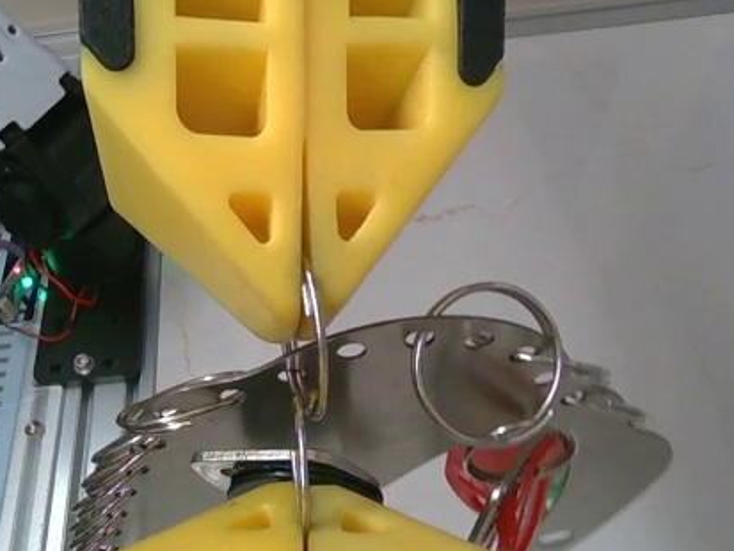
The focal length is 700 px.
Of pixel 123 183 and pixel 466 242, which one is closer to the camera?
pixel 123 183

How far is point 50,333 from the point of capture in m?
0.450

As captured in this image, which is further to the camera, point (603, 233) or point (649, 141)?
point (649, 141)

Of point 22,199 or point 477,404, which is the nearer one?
point 477,404

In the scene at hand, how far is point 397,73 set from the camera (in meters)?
0.087

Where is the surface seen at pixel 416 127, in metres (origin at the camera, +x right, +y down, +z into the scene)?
(0.006, -0.018, 0.087)

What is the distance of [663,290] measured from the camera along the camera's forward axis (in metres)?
0.483

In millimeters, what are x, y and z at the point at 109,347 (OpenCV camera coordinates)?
(-169, 47, 445)

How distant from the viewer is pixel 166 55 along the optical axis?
2.98 inches

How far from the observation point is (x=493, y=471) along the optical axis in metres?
0.118

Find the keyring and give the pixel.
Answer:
(308, 359)

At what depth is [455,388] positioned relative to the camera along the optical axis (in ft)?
0.347

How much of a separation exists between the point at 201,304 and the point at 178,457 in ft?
1.249

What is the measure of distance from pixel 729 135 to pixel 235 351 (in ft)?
1.364

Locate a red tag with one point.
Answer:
(518, 484)

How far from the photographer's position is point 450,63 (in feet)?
0.283

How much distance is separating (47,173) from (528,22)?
49.8 cm

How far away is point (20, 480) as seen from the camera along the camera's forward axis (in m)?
0.403

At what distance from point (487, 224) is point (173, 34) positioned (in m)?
0.455
